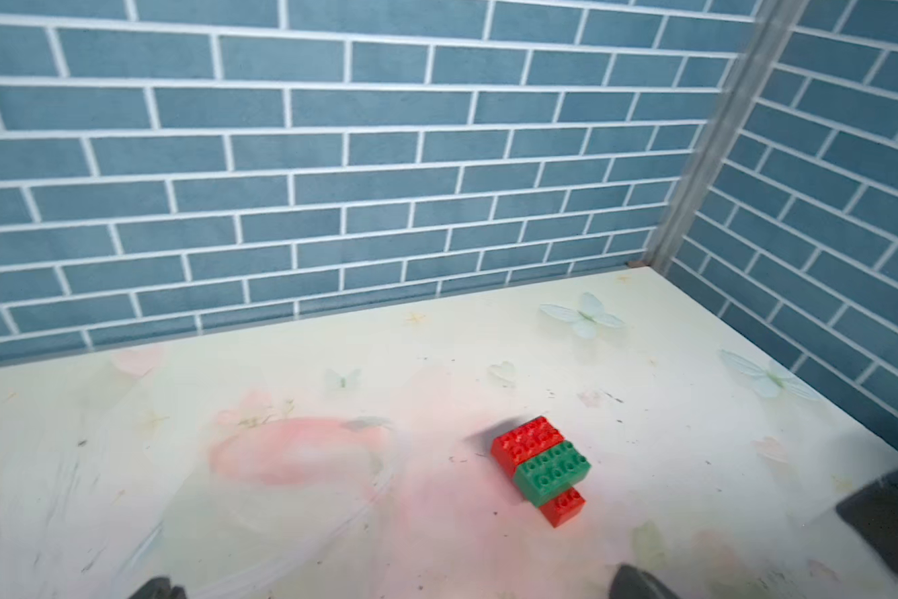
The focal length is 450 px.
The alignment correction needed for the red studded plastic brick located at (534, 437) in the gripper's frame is 13 centimetres right and 19 centimetres down.
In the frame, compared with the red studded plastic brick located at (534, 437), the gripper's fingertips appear lower.
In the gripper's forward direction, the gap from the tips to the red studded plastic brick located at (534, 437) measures 27 centimetres.
